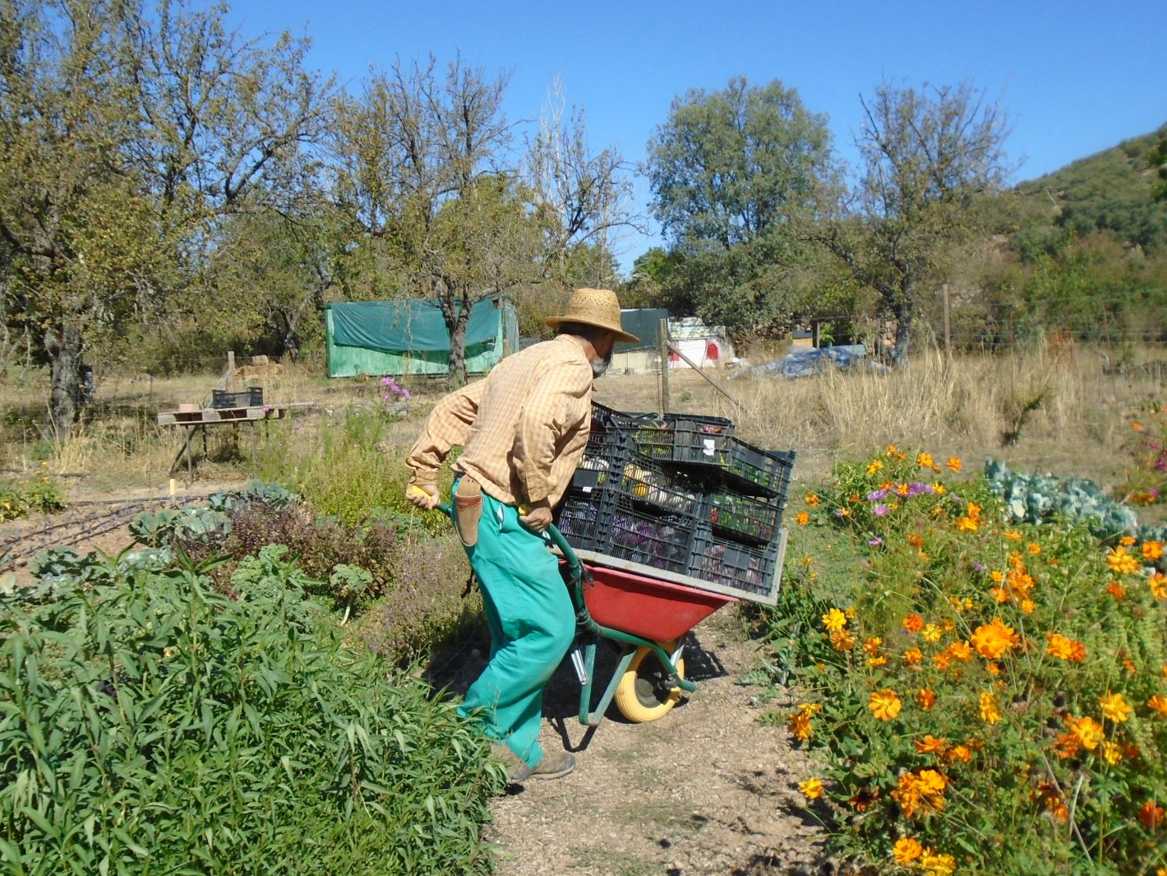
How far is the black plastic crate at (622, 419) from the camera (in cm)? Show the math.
Edges: (591, 418), (662, 421)
Actual size ≈ 29.3 cm
Size in pixels = √((662 - 591)² + (421 - 418)²) = 71 px
Focal length ≈ 900 px
Distance from the camera = focal length · actual size / size in pixels = 900 · 29.3 / 71 = 371.4 cm
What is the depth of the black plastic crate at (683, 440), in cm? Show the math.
Edges: (636, 422), (733, 430)
Actual size ≈ 38.0 cm
Size in pixels = √((733 - 636)² + (430 - 422)²) = 97 px
Distance from the camera = focal length · actual size / size in pixels = 900 · 38.0 / 97 = 352.6 cm
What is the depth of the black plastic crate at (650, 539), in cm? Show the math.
Edges: (610, 521), (693, 544)
Actual size ≈ 32.3 cm
Size in pixels = √((693 - 610)² + (544 - 521)²) = 86 px
Distance from the camera = focal length · actual size / size in pixels = 900 · 32.3 / 86 = 338.0 cm
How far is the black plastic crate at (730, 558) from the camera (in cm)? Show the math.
Edges: (688, 564), (780, 564)
Actual size ≈ 35.7 cm
Size in pixels = 780 - 688 = 92 px
Distance from the camera = focal length · actual size / size in pixels = 900 · 35.7 / 92 = 349.2 cm
